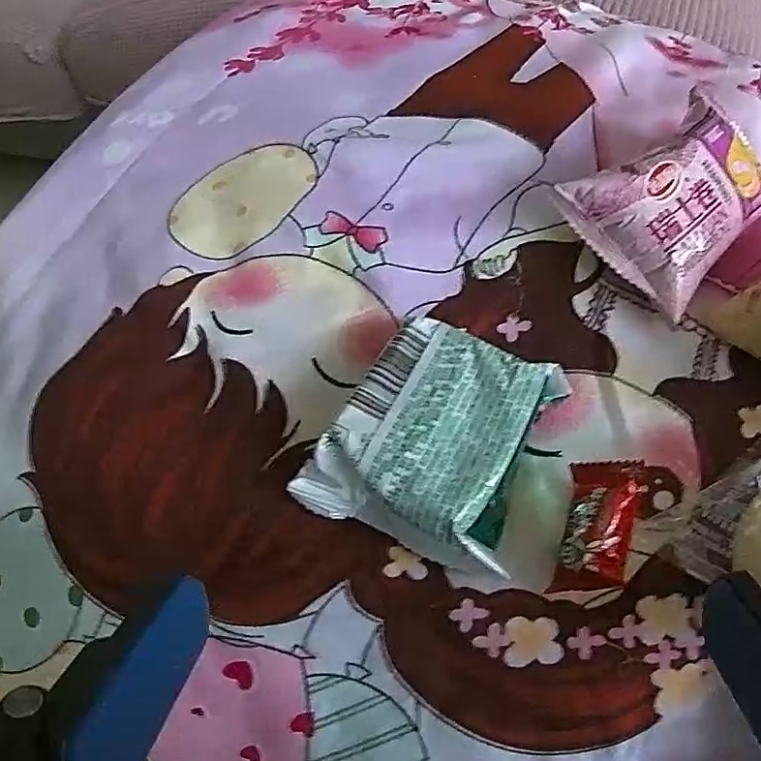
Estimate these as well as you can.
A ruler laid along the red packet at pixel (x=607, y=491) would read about 4cm.
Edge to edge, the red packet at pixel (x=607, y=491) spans 2cm.
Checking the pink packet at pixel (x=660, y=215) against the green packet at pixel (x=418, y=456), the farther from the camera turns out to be the pink packet.
